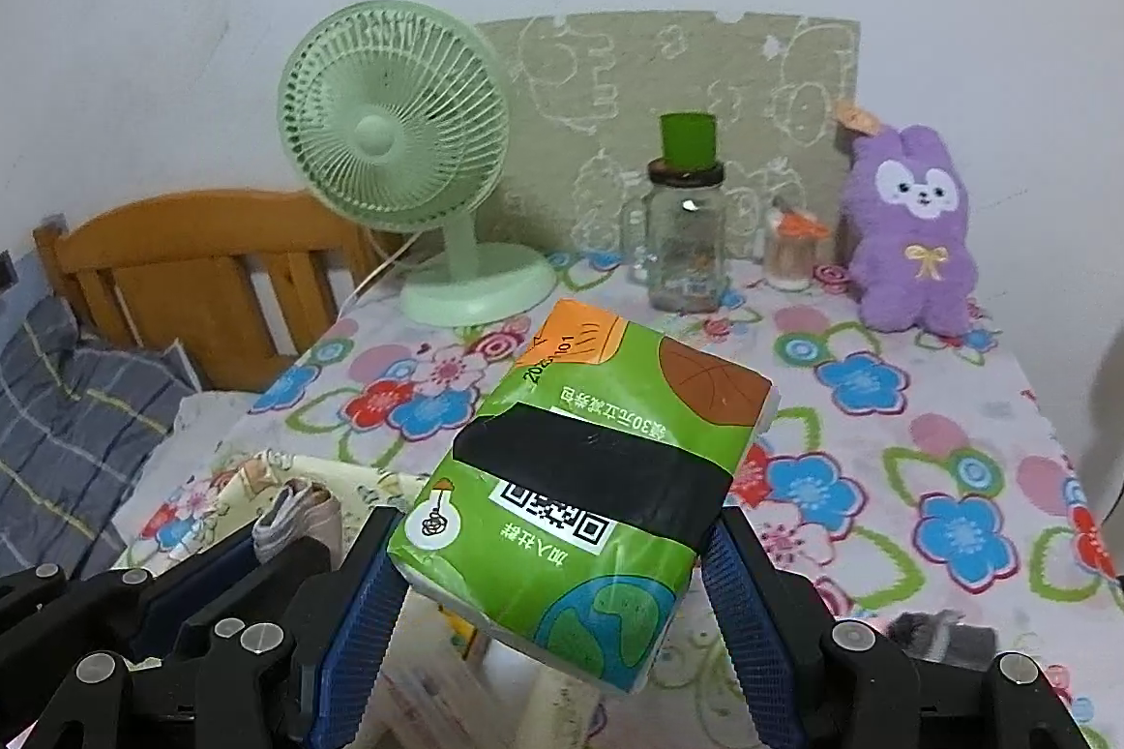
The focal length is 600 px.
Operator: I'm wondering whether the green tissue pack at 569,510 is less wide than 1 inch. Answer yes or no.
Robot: No
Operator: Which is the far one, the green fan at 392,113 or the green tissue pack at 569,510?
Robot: green fan
